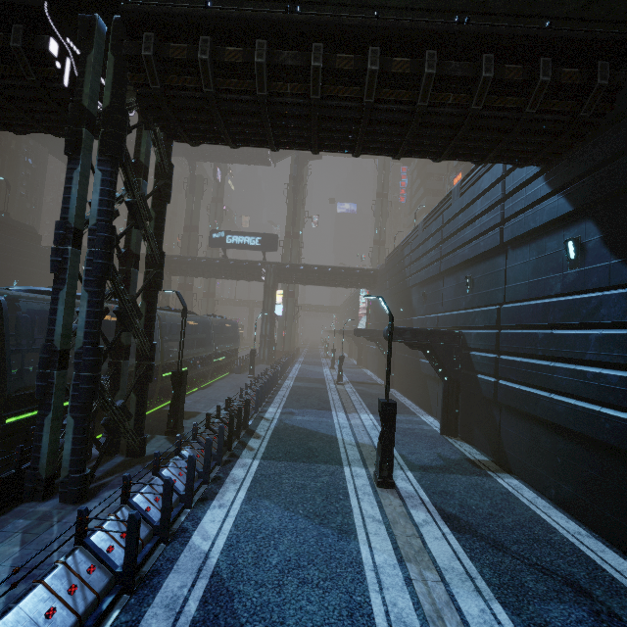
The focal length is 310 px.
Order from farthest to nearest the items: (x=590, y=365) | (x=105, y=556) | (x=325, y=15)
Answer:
(x=590, y=365), (x=325, y=15), (x=105, y=556)

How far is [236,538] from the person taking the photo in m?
6.58

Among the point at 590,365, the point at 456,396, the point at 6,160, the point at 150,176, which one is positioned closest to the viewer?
the point at 590,365

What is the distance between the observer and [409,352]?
22984 millimetres

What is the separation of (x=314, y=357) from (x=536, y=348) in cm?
4463

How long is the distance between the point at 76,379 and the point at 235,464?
5216mm

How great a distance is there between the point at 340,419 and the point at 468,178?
46.5 ft

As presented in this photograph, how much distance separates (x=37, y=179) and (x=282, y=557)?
2511 inches

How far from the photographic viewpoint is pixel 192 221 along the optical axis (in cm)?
4809

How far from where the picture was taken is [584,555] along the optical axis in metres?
6.82

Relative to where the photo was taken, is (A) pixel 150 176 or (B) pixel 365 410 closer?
(B) pixel 365 410

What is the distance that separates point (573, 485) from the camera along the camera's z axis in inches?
329

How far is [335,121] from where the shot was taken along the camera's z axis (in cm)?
855

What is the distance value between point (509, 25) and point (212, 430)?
14058mm

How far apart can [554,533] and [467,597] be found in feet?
12.4

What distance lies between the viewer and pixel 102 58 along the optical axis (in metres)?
8.20

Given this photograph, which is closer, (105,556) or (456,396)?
(105,556)

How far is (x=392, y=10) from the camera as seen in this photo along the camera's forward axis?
7.39 metres

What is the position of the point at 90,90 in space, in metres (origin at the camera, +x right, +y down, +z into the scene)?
(-5.61, -5.61, 7.89)

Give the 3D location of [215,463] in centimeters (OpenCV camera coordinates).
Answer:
(-302, 462, 962)

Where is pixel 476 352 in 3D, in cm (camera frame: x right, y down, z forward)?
(708, 168, 1360)

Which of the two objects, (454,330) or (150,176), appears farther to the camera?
(150,176)

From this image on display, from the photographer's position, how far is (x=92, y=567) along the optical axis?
489 cm
